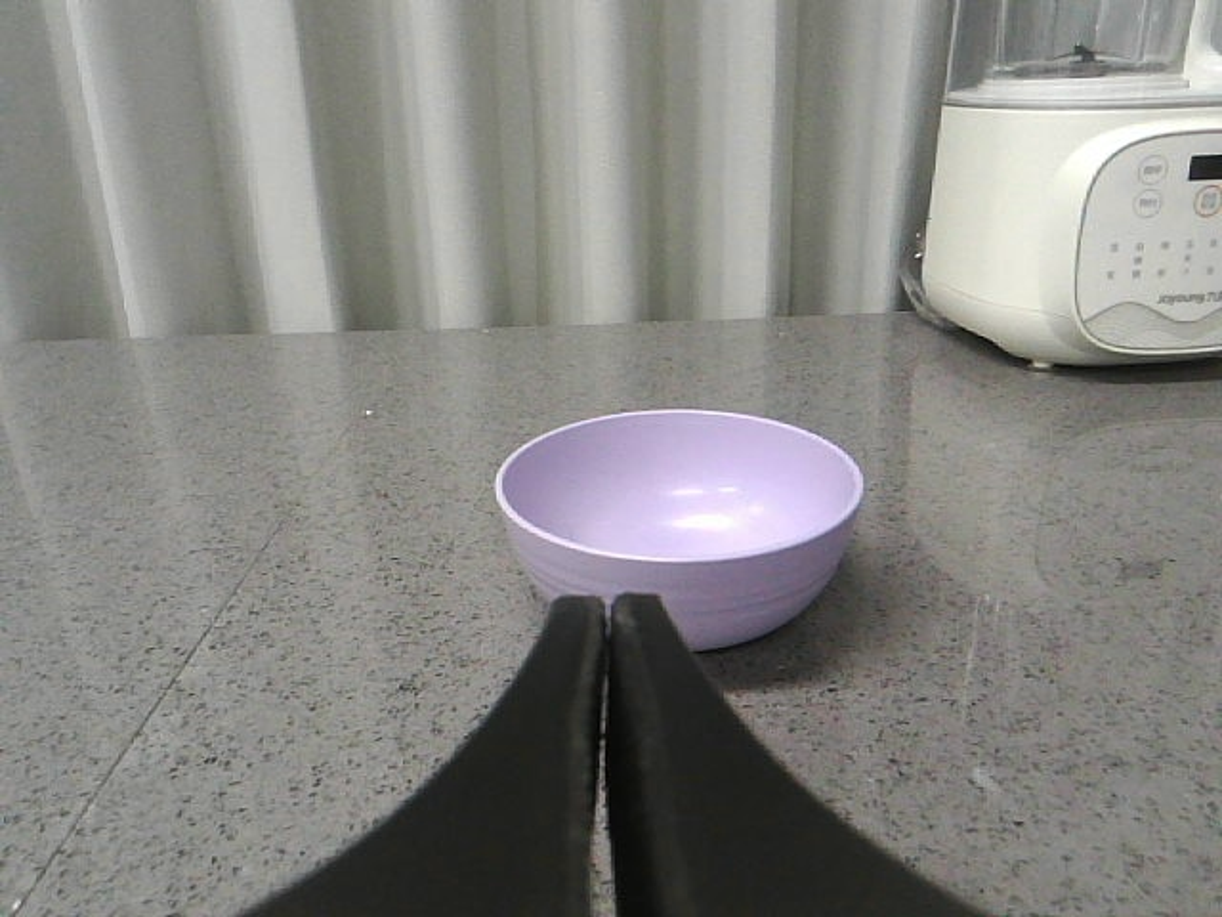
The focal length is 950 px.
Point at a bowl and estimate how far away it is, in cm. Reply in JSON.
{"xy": [711, 511], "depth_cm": 39.9}
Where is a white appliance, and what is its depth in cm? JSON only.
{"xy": [1075, 224], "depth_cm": 56.0}
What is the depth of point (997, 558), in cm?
40.0
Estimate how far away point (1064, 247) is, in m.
0.571
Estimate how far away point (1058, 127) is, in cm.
56.6
